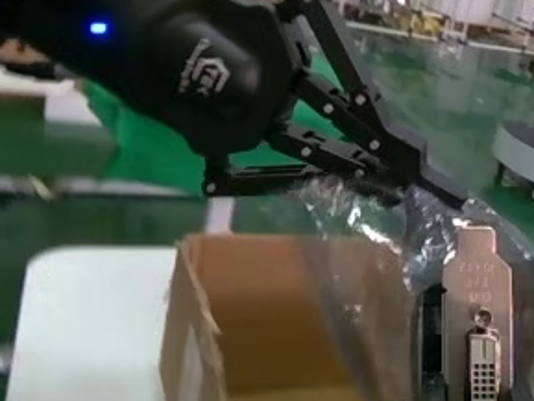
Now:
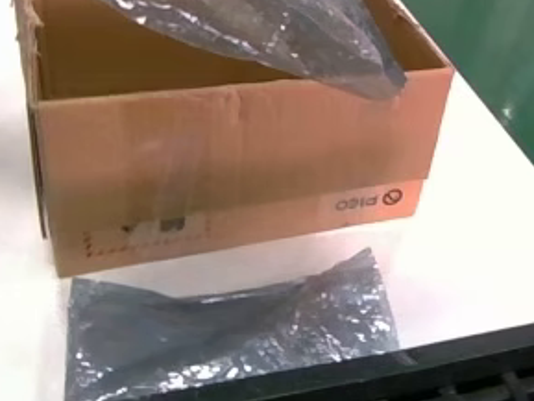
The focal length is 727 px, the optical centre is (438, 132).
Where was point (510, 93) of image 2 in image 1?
out of view
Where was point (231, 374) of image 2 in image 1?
out of view
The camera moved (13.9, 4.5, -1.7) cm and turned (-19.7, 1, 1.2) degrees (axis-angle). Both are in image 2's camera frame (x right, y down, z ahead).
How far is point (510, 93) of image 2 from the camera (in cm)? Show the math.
In image 1: out of view, so can't triangulate
Depth by eye ~ 231.5 cm
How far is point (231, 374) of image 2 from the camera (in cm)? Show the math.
In image 1: out of view, so can't triangulate
Depth by eye ~ 47.9 cm
